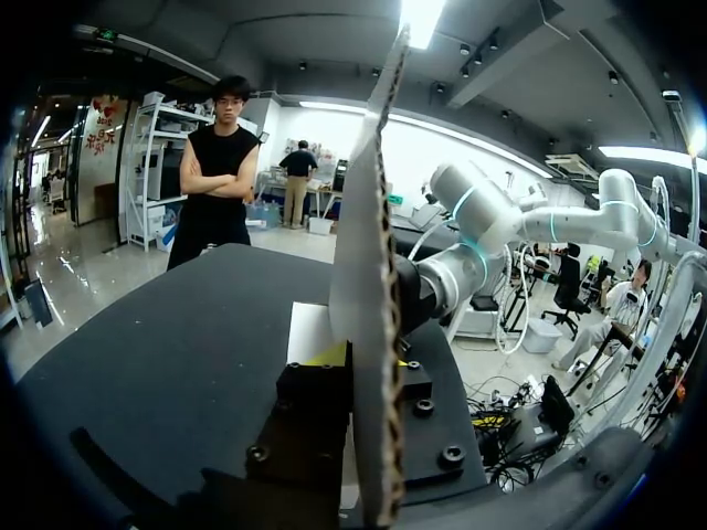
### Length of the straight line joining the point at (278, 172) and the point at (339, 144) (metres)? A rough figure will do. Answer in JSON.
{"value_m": 1.4}

